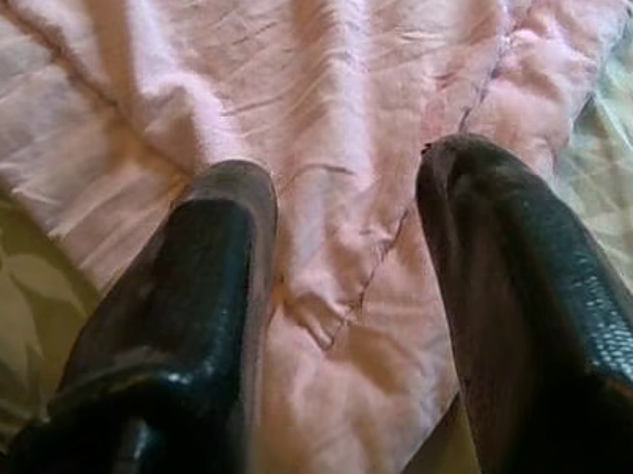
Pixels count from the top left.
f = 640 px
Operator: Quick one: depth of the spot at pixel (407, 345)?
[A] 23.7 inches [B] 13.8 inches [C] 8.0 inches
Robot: C
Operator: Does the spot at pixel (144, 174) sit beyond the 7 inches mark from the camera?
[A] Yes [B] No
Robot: A
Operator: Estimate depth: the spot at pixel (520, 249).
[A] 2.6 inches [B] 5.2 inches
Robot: A
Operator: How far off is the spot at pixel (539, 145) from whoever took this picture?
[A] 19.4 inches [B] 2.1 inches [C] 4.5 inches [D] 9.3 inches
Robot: D
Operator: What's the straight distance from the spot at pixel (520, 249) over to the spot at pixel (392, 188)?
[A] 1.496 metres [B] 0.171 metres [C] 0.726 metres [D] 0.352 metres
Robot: B
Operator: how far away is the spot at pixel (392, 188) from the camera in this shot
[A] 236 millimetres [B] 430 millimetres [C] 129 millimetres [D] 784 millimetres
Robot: A
